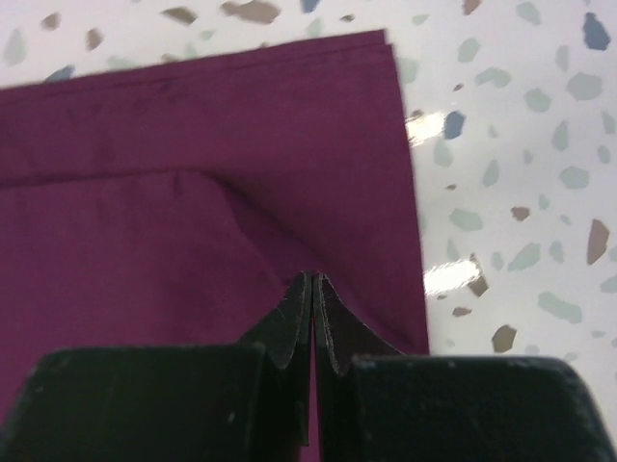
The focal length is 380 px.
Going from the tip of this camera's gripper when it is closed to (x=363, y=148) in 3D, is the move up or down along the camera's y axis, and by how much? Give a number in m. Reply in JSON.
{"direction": "up", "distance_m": 0.068}

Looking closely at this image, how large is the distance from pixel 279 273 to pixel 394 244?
0.228 feet

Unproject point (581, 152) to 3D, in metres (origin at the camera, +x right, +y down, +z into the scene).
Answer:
(0.153, -0.049, 0.215)

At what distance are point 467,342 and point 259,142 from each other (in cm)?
17.5

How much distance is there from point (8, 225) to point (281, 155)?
16.7 cm

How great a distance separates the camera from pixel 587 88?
0.686 ft

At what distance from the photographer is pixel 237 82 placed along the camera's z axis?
20.9 centimetres

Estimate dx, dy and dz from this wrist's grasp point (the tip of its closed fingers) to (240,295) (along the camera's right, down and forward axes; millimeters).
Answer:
(-43, 17, 75)

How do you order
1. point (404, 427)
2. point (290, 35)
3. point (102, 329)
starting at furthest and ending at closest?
point (102, 329) → point (290, 35) → point (404, 427)

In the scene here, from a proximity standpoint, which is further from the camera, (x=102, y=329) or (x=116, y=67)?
(x=102, y=329)

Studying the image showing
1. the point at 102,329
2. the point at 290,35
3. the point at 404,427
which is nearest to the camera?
the point at 404,427

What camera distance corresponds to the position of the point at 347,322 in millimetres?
93

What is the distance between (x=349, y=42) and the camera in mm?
205

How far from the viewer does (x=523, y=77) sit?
0.209 metres

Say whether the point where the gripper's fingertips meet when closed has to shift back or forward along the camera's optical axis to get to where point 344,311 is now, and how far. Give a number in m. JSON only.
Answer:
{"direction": "back", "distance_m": 0.048}

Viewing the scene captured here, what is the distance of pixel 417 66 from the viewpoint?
0.683 ft

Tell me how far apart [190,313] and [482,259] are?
0.586 feet

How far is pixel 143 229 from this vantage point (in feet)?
0.720

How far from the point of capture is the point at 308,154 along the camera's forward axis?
215 mm

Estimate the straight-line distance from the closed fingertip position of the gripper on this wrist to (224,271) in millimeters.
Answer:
90

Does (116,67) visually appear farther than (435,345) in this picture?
No

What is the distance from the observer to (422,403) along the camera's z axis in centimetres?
3.1

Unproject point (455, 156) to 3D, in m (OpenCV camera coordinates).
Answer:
(0.080, -0.046, 0.216)

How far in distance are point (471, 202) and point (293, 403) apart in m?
0.199

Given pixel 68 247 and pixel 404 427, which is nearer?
pixel 404 427

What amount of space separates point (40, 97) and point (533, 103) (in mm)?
277

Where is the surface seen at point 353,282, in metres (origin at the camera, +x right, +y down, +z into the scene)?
(0.022, 0.027, 0.227)
